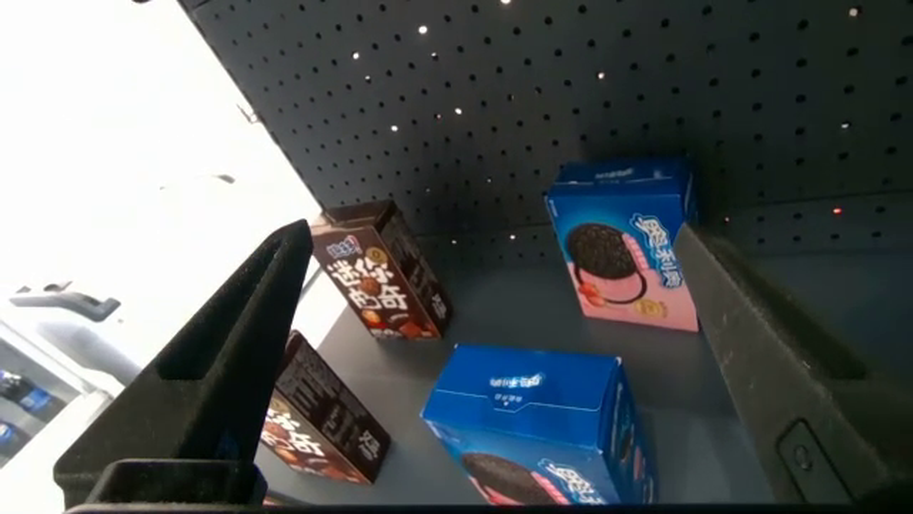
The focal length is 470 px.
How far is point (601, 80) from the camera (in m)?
0.354
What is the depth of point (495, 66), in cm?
37.4
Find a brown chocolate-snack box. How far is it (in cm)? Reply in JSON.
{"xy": [373, 261], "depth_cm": 43.9}
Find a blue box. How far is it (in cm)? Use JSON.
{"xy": [531, 414], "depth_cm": 22.1}
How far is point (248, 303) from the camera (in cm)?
9.3
